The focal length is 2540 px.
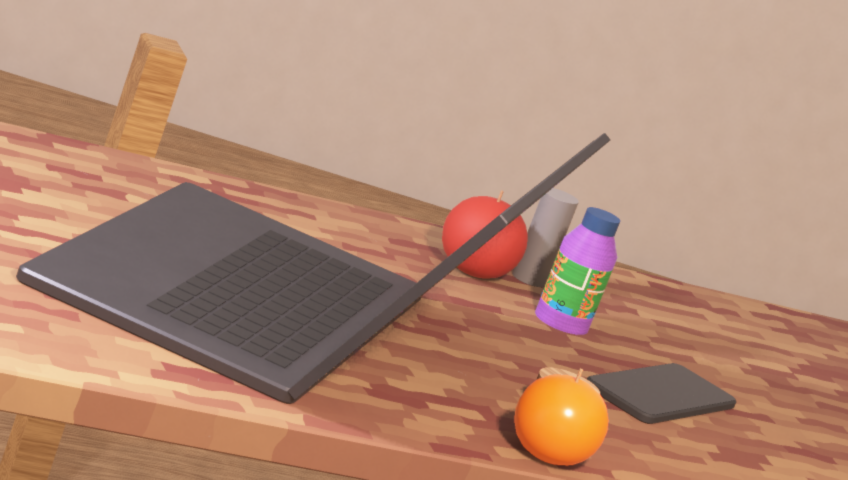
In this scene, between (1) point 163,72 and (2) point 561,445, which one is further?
(1) point 163,72

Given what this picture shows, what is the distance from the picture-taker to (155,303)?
1823 millimetres

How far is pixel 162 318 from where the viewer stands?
70.99 inches

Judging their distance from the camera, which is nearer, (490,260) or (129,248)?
(129,248)

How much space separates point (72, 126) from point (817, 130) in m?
1.567

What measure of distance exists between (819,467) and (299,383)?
0.491 metres

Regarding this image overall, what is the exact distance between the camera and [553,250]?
2.198 m

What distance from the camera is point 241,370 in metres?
1.769

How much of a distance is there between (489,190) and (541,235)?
315.8 centimetres

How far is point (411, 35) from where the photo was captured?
522.1 cm

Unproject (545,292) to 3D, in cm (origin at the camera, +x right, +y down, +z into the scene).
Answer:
(10.2, 4.4, 212.9)

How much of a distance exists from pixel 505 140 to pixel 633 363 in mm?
3222

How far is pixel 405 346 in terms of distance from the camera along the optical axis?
1.957 m

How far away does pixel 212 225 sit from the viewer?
2.026 m

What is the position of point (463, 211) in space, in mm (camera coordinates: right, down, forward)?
(33, -24, 2150)

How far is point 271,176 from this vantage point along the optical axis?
16.871 feet

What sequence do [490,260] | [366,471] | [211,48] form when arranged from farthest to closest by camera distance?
1. [211,48]
2. [490,260]
3. [366,471]

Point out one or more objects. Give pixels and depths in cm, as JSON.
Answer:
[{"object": "cylinder", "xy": [545, 237], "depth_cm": 219.2}, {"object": "laptop", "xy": [243, 285], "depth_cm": 192.0}]
